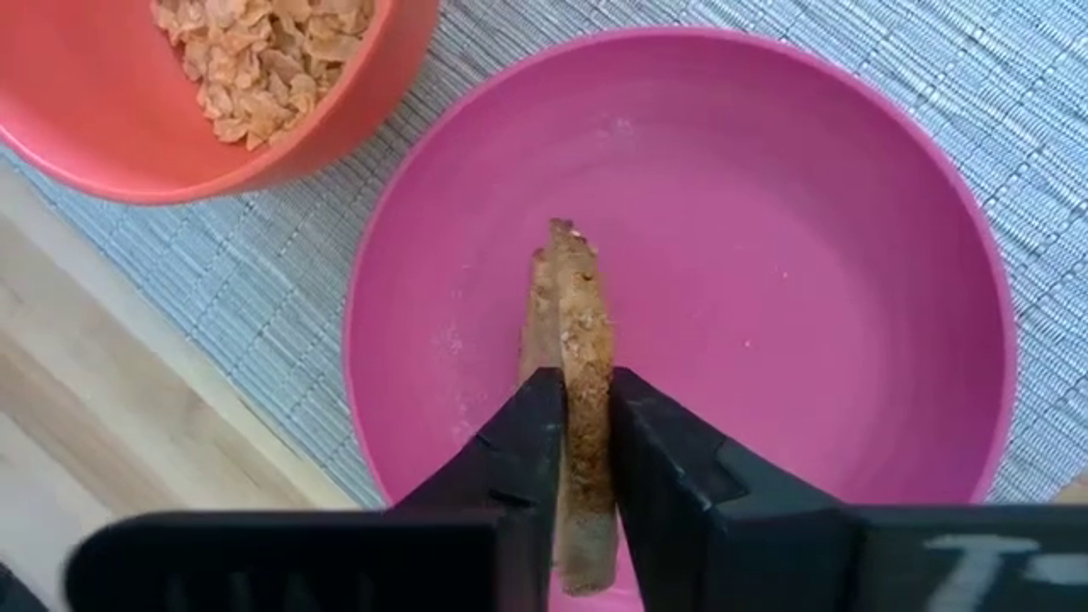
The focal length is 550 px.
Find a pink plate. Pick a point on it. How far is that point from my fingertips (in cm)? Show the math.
Where the fingertips would meet: at (594, 400), depth ~ 10.9 cm
Pink plate: at (816, 255), depth ~ 17.4 cm
Forward = object depth - fingertip depth = 17.4 - 10.9 = 6.5 cm
Right of the fingertips ~ 7.7 cm
Down from the fingertips ~ -3.4 cm
Distance = sqrt(forward**2 + right**2 + down**2) = sqrt(6.5**2 + 7.7**2 + (-3.4)**2) = 10.6 cm
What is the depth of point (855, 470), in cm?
16.9
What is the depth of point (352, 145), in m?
0.16
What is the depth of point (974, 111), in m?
0.17
